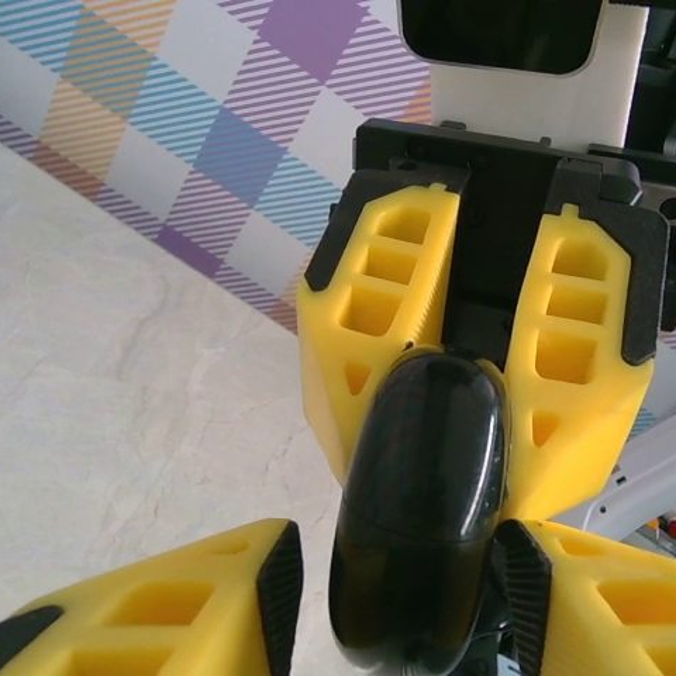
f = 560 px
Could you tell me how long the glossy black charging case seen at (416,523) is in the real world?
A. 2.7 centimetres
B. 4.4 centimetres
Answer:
B
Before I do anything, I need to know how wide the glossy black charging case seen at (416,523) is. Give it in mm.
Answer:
23 millimetres.
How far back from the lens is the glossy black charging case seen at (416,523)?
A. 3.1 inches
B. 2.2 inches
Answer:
A
